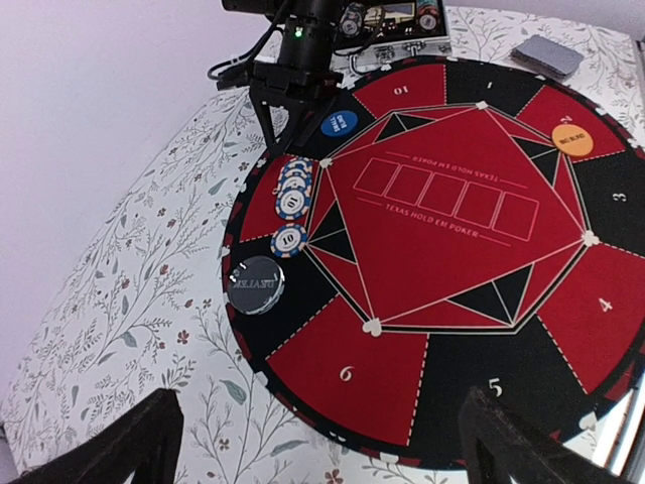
**Question:** How far back from the lens is the surface at column 449, row 123, in centimetres?
**Answer:** 36.1 cm.

**Question:** How much is the distance from the surface at column 449, row 123 to the surface at column 559, row 37, in centimetres?
**Answer:** 29.6 cm.

**Question:** The surface at column 353, row 160 or the surface at column 340, row 280, farther from camera?
**Answer:** The surface at column 353, row 160.

**Question:** Is the surface at column 452, row 162 or is the surface at column 596, row 276 the farther one from the camera?
**Answer:** The surface at column 452, row 162.

**Question:** Where along the depth axis is the surface at column 559, row 37, counting from the camera, in centimetres?
**Answer:** 38.8 cm.

